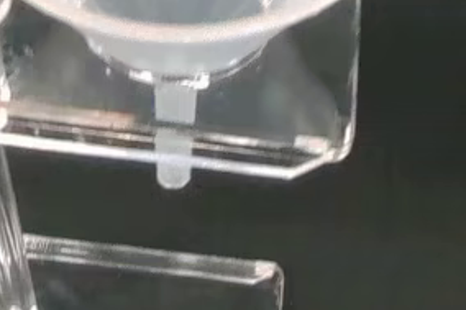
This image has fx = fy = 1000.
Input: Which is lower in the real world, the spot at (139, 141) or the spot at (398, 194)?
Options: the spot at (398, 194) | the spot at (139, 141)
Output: the spot at (398, 194)
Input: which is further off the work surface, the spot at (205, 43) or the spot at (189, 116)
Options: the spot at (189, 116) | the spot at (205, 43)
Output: the spot at (205, 43)
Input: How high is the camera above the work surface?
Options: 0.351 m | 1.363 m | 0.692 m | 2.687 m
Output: 0.351 m
